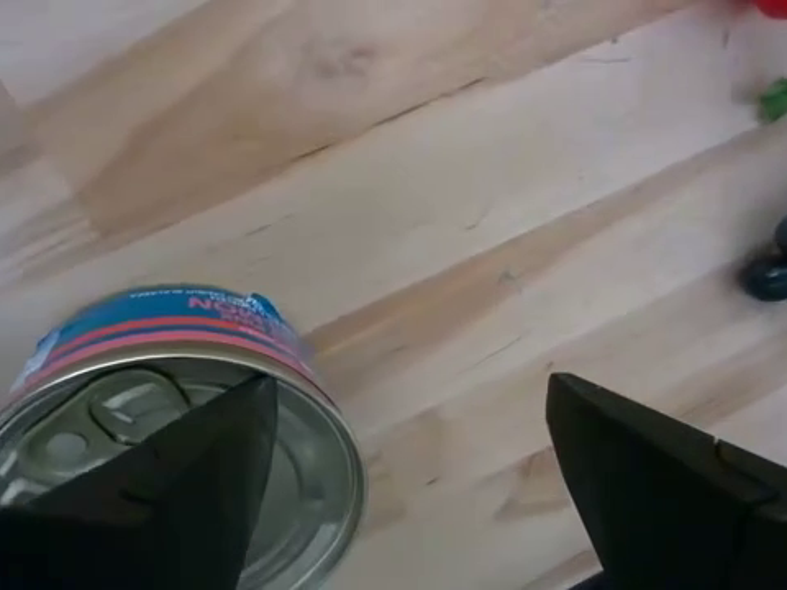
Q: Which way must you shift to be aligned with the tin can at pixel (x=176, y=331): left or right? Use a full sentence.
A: Horizontally, the tin can at pixel (x=176, y=331) is offset from the gripper to the left.
